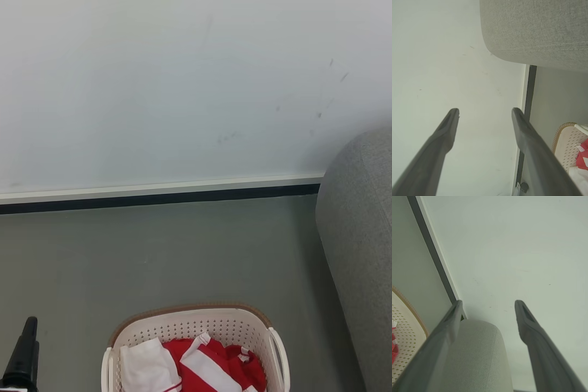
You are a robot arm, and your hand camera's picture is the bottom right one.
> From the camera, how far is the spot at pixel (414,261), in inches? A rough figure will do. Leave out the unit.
24
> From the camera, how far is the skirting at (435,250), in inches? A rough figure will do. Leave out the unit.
26
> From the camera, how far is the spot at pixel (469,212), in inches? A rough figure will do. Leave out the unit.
22
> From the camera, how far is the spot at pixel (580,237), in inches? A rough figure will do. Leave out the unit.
21
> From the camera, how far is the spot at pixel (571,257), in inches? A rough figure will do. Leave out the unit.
23
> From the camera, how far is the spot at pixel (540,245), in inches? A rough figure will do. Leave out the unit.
23
